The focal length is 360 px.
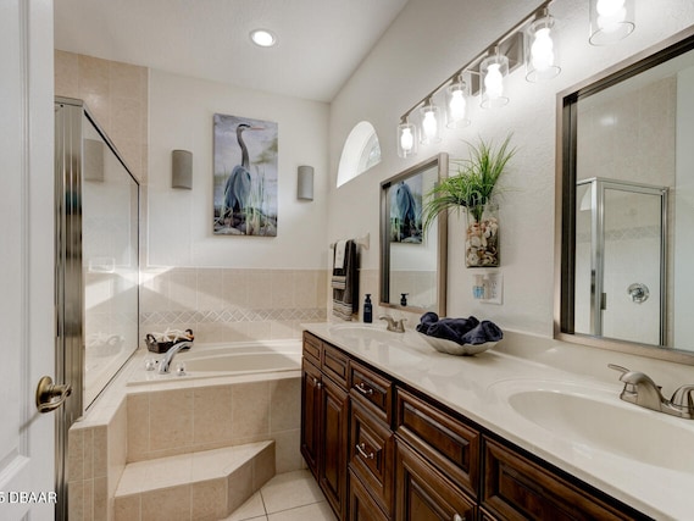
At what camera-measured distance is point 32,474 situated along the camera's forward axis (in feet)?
2.27

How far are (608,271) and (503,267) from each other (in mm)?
396

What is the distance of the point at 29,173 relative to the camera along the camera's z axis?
70cm

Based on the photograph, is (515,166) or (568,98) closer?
(568,98)

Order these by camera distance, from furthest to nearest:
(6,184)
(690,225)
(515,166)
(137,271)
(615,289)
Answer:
(137,271)
(515,166)
(615,289)
(690,225)
(6,184)

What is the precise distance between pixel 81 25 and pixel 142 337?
7.55 feet

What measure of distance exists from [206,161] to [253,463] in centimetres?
240

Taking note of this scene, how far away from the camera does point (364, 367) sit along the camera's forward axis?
4.51ft

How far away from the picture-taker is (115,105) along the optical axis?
2.91m

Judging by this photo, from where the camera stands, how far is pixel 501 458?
0.74 metres

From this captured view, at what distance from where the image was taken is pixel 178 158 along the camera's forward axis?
3.01 metres

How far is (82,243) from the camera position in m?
1.57

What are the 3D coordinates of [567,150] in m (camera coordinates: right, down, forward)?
(0.73, -0.36, 1.18)

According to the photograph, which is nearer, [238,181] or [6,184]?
[6,184]

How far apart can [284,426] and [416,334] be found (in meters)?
1.08

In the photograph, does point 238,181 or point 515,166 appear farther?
point 238,181

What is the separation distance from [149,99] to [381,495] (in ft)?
10.8

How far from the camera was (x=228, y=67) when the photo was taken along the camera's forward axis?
294 cm

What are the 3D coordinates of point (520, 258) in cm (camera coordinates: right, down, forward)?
(65, -1, 135)

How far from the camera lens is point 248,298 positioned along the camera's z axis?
328cm

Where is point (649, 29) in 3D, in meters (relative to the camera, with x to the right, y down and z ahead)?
(0.81, -0.62, 0.96)

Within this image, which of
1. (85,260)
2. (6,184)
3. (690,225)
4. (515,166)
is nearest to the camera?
(6,184)

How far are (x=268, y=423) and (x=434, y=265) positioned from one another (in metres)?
1.42
